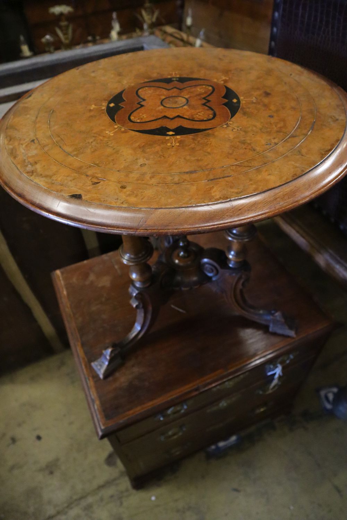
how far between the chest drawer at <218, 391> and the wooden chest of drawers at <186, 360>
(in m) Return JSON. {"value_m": 0.080}
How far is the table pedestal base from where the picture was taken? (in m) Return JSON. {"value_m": 0.799}
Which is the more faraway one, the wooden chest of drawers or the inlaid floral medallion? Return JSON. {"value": "wooden chest of drawers"}
